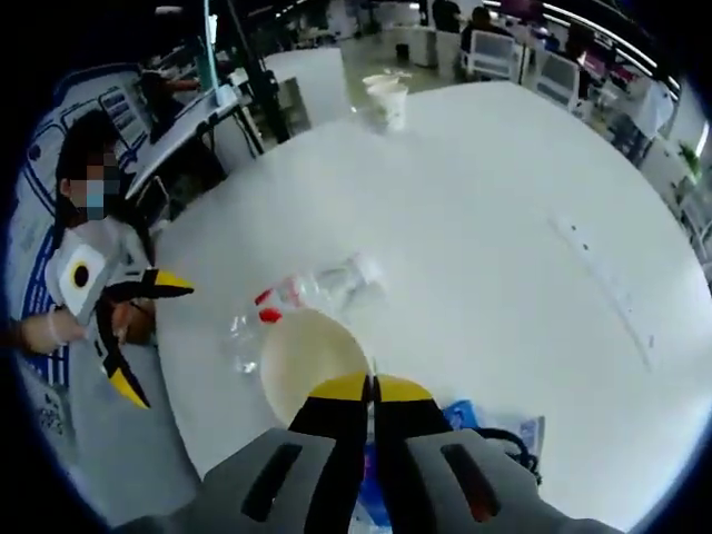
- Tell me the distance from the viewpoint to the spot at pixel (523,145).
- ~13 in.
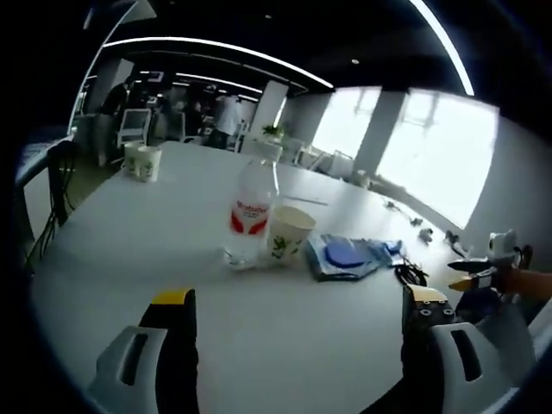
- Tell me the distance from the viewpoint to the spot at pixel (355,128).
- ~132 in.
